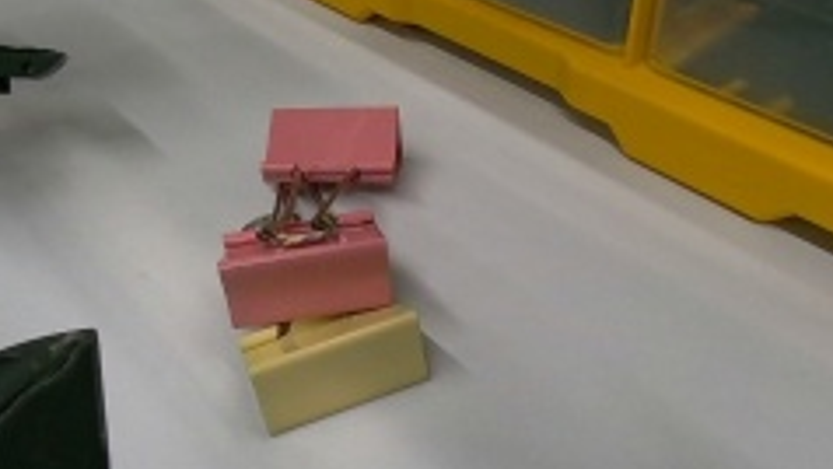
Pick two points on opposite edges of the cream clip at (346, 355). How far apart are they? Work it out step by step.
Physical size ≈ 4.2 cm
Opposite edges: (252, 387), (422, 331)
Size in pixels = sqrt((422 - 252)^2 + (387 - 331)^2) = 179 px
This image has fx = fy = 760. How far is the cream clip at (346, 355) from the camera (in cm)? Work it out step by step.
Distance from the camera = focal length * physical size / size in pixels = 760 * 4.2 / 179 = 17.8 cm
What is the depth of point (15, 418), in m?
0.07
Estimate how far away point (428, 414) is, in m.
0.18
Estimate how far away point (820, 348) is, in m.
0.19
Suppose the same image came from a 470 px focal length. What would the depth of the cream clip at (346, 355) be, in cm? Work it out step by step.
Distance from the camera = focal length * physical size / size in pixels = 470 * 4.2 / 179 = 11.0 cm
